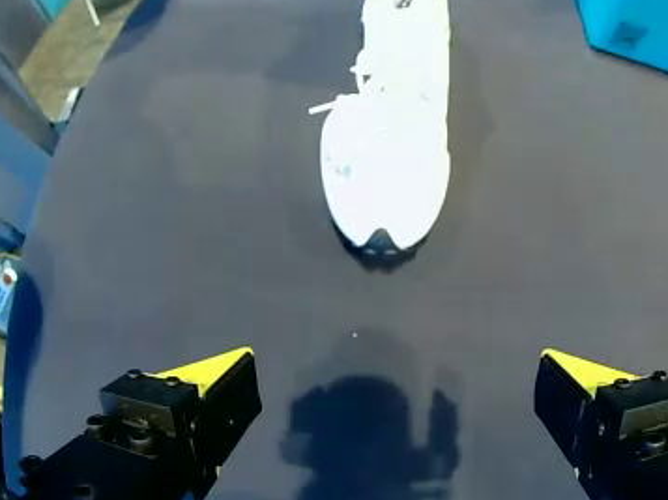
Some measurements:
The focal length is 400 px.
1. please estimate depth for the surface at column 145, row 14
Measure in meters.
Roughly 0.447 meters
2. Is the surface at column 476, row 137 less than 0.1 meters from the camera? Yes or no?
No
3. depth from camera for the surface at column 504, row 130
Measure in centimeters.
Roughly 34.3 centimeters
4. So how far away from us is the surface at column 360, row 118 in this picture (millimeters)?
Roughly 261 millimeters
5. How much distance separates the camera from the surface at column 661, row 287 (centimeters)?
Roughly 28.2 centimeters
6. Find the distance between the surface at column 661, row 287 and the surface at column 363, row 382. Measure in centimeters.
Roughly 29.6 centimeters
